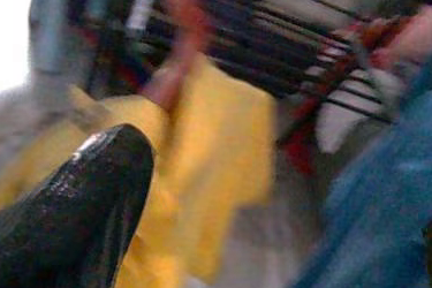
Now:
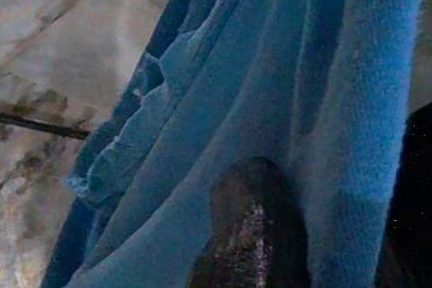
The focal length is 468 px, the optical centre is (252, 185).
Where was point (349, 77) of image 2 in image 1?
moved
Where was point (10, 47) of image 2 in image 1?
hidden
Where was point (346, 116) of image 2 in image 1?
moved
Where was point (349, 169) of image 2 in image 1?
moved
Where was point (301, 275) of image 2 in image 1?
on the gripper
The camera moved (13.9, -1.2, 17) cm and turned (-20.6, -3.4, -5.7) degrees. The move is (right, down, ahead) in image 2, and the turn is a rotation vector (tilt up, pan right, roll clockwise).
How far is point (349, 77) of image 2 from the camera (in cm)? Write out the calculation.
Same point in image 1: it moved, so can't triangulate
Depth ~ 6.6 cm
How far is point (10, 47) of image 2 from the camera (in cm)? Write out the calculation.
Same point in image 1: hidden, so can't triangulate
Depth ~ 83.0 cm
